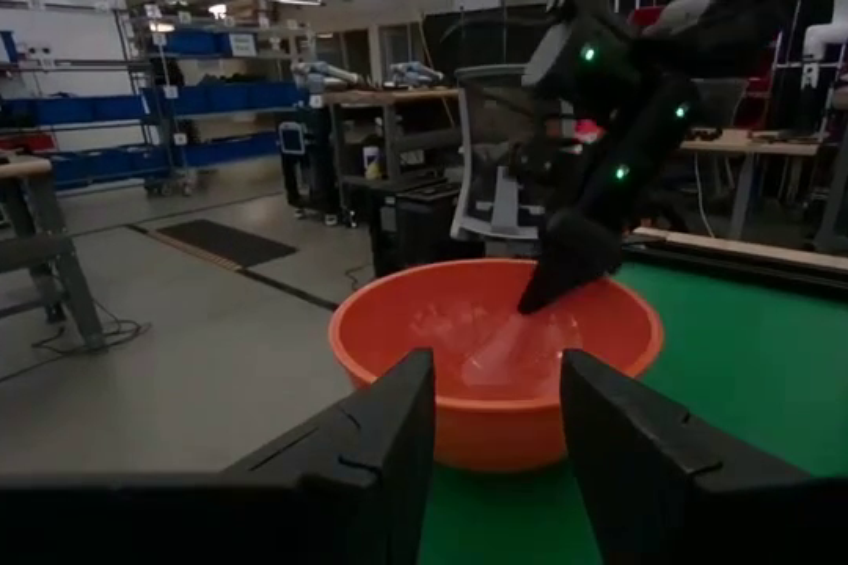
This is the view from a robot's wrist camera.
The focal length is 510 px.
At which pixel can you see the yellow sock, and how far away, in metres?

The camera can't see the yellow sock from here.

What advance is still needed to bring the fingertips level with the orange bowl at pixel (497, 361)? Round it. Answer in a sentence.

Along the tool axis, the orange bowl at pixel (497, 361) sits beyond the tool tip by 0.27m.

